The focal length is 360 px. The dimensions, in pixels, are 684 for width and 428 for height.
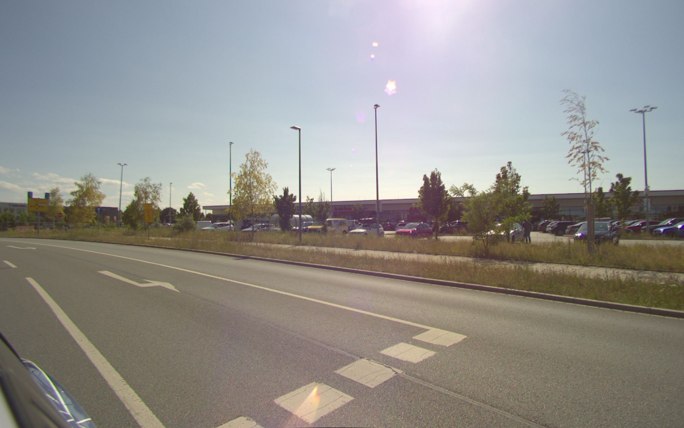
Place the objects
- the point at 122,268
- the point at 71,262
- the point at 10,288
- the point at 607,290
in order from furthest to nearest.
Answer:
the point at 71,262, the point at 122,268, the point at 10,288, the point at 607,290

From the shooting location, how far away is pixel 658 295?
6.92 m

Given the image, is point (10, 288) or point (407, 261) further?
point (407, 261)

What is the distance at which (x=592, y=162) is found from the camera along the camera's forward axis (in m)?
13.2

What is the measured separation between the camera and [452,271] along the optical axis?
9692 mm

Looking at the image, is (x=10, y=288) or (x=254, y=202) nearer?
(x=10, y=288)

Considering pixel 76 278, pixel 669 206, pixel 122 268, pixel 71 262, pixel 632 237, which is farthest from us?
pixel 669 206

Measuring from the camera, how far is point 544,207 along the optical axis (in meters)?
61.8

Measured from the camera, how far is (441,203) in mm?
23737

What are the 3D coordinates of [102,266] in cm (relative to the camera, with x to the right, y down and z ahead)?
(-796, 176, 1206)

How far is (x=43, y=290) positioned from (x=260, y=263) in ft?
22.5

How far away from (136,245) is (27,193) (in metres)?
24.1

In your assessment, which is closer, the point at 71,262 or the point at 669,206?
the point at 71,262

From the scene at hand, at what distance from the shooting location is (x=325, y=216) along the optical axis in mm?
31019

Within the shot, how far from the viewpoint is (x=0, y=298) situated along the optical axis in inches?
269

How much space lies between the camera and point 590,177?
13.4 metres

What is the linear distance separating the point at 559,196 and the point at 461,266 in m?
62.3

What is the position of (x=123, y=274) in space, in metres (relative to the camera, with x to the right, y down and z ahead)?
(-6.06, 1.69, 10.09)

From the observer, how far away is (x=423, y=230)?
29.4m

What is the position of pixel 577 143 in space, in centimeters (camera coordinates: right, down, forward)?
(947, -264, 1396)

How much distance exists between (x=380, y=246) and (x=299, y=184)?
6.58 m

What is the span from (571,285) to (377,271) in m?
4.86

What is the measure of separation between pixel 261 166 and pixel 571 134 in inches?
841
